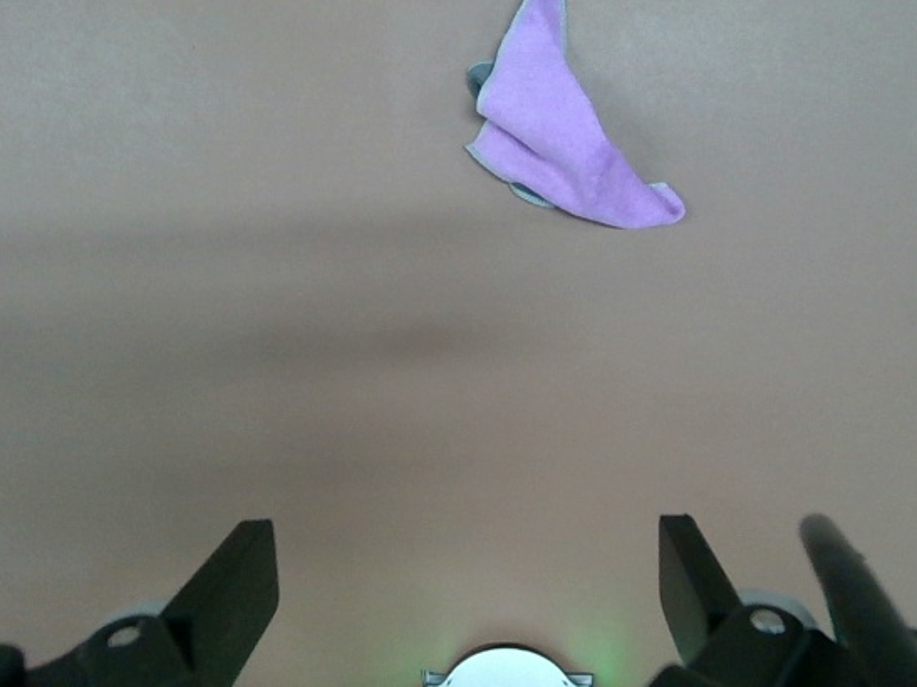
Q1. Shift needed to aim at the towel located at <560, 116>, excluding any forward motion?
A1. 54 millimetres to the right, 155 millimetres up.

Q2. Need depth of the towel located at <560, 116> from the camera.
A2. Roughly 522 millimetres.

